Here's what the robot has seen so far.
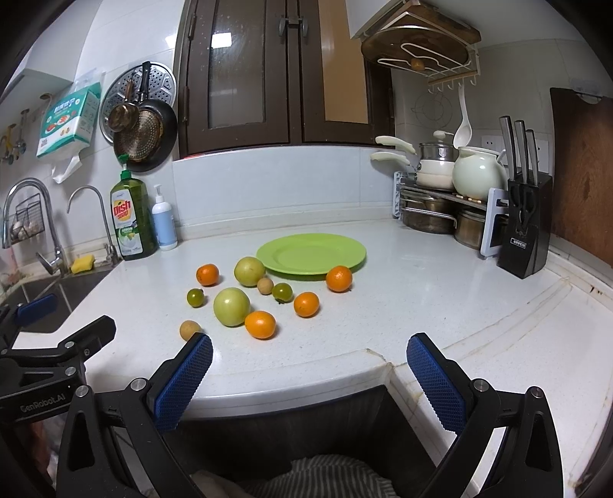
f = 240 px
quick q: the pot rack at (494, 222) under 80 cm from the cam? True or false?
True
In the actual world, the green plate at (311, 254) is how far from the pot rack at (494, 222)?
About 42.6 cm
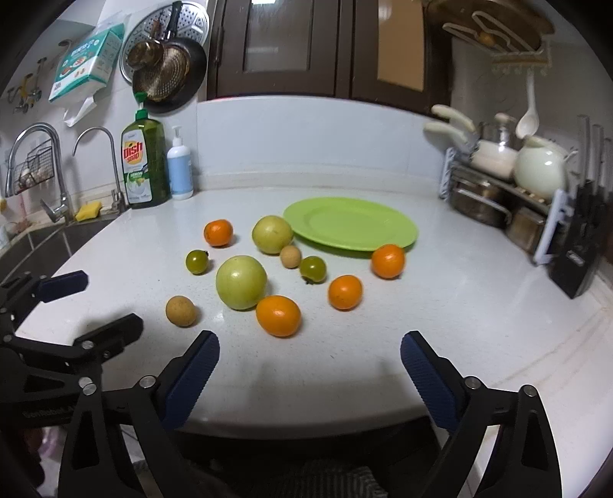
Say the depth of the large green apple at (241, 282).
About 19.5 cm
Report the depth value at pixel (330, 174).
About 59.2 cm
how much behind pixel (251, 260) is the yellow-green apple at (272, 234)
About 6.9 cm
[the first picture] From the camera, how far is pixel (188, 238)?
About 65.5 cm
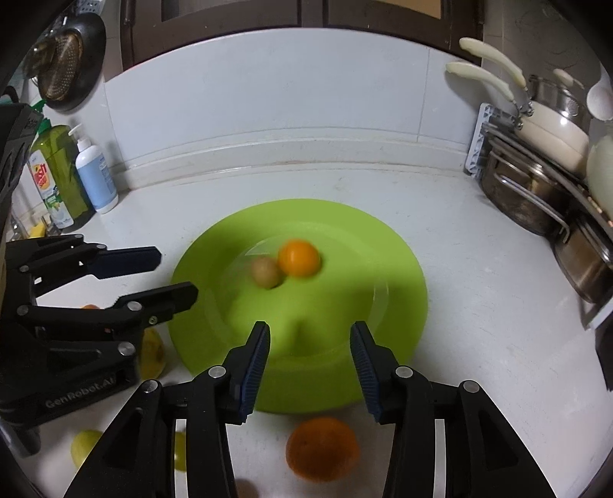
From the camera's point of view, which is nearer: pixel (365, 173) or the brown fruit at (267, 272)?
The brown fruit at (267, 272)
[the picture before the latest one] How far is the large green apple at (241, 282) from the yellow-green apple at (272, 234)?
About 9.7 cm
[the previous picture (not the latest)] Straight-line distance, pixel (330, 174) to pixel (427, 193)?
About 31.0 cm
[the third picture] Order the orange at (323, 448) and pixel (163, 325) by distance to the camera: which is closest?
The orange at (323, 448)
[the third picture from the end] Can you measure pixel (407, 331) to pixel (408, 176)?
About 63.6 cm
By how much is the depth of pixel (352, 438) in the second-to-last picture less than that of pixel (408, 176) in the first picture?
58.4 cm
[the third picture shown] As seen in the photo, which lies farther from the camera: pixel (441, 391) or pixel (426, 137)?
Pixel (426, 137)
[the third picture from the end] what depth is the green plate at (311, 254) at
About 49.9 cm
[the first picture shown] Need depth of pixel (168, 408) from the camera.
About 6.0 cm
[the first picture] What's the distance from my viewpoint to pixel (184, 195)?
About 61.9 cm
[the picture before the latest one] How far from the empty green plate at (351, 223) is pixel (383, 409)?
About 30.9 cm
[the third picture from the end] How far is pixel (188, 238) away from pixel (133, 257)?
About 18.7 cm
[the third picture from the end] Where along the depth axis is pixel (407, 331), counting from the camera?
About 26.6 cm
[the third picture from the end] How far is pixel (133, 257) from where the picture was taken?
About 52.3 cm
